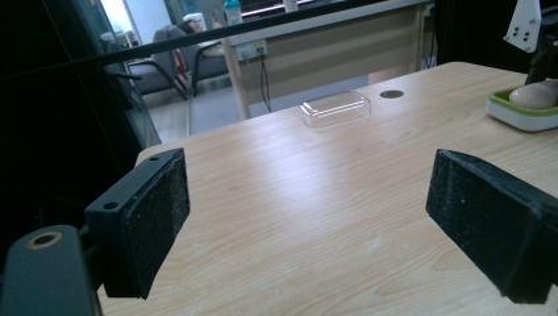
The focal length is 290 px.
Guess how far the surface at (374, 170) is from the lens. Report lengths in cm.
39.3 centimeters
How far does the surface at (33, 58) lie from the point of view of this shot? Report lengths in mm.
1107 millimeters
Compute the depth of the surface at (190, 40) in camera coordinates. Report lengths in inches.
41.4 inches
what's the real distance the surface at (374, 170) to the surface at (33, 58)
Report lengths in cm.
136.5 centimeters
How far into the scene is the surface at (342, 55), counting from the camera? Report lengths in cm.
155.8 centimeters
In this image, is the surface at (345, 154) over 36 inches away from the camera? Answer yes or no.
no
